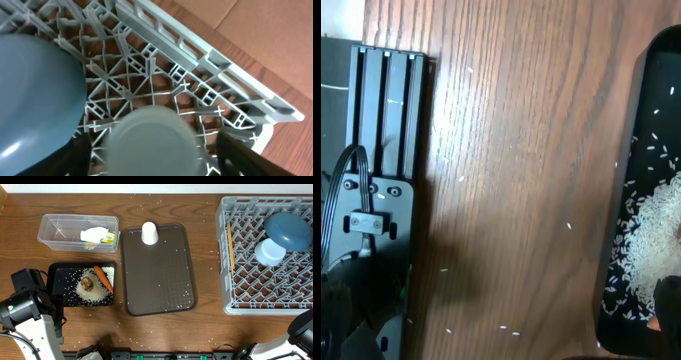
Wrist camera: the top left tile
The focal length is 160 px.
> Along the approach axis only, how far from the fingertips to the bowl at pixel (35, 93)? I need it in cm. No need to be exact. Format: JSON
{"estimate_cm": 7}
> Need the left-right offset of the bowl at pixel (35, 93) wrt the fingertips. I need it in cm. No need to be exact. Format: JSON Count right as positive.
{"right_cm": -13}
